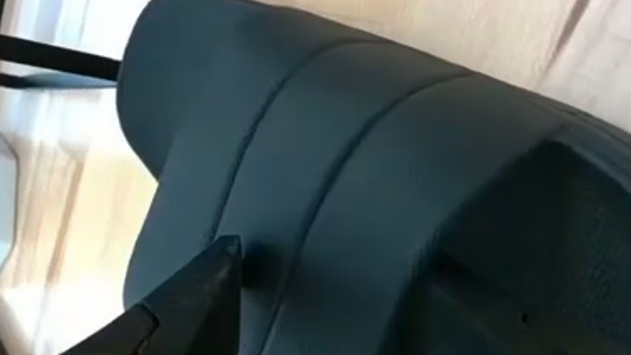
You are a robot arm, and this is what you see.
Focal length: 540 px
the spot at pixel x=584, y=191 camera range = 109 mm.
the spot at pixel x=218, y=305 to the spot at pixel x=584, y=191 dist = 73 mm.
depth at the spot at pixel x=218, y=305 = 81 mm.
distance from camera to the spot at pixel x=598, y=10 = 128 mm.
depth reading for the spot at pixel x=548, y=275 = 113 mm.
